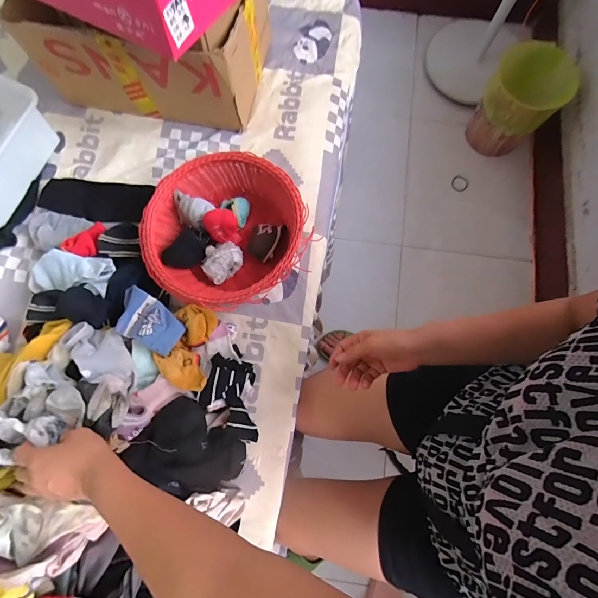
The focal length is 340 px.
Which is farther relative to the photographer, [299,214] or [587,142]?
[587,142]

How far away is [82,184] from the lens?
2.296ft

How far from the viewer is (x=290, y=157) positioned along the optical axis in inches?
27.49

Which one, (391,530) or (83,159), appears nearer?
(391,530)

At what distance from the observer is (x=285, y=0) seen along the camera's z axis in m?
0.81

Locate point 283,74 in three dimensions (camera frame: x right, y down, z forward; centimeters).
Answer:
(-3.4, -49.5, 75.3)

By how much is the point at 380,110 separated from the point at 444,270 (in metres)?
0.74

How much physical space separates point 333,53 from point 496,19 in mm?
969

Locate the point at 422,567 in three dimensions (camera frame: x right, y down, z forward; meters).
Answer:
(0.187, 0.406, 0.516)

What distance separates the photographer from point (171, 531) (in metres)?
0.32

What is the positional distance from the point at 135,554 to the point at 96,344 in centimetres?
32.2

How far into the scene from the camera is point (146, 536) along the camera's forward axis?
322 mm

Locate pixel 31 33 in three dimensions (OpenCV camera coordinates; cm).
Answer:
(-45.8, -45.6, 58.5)

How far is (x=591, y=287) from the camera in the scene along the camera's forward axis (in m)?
0.93

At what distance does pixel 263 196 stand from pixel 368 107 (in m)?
1.00

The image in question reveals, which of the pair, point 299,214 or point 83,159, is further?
point 83,159

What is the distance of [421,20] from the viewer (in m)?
1.35

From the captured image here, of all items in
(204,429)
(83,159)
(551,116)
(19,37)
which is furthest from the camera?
(551,116)

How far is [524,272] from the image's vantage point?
1.13 meters

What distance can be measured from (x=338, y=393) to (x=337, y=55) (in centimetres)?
74.8

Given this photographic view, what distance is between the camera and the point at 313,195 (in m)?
0.69

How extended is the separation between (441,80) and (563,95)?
45.8 centimetres

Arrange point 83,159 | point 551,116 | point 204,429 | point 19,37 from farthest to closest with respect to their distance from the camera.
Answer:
point 551,116
point 83,159
point 19,37
point 204,429
